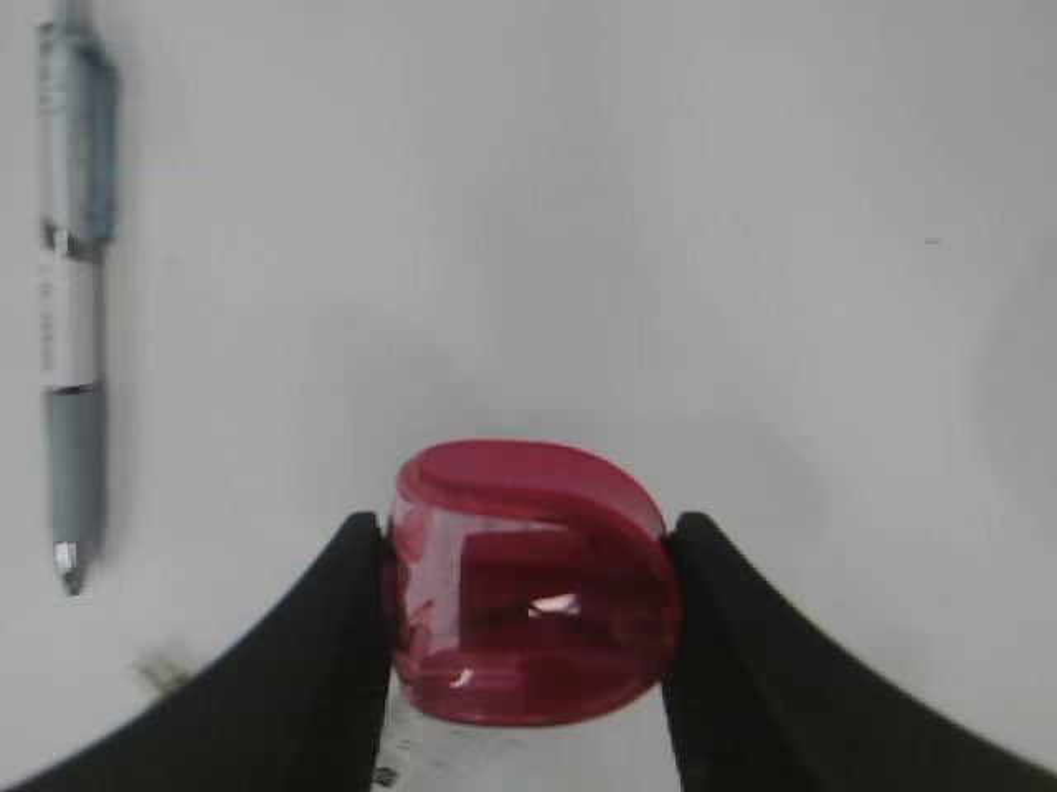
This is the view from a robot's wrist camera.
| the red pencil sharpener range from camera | 104mm |
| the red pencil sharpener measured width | 36mm |
